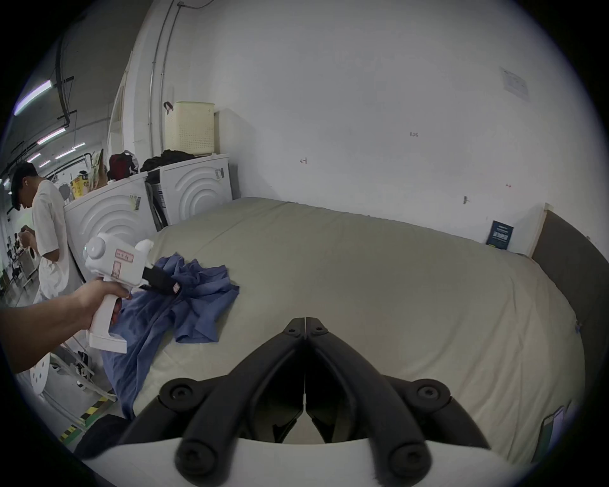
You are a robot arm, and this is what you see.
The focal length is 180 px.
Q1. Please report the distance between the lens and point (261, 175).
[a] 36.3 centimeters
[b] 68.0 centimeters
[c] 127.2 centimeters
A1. [c]

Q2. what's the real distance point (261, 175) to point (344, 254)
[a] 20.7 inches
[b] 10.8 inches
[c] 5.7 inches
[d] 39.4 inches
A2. [d]

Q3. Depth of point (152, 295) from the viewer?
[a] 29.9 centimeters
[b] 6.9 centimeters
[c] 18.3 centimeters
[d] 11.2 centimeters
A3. [a]

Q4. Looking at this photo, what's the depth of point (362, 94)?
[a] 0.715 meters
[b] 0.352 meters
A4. [a]

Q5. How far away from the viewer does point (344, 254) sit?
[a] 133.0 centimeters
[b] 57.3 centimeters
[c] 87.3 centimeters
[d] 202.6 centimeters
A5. [b]

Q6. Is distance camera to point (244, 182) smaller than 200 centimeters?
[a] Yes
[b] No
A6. [a]

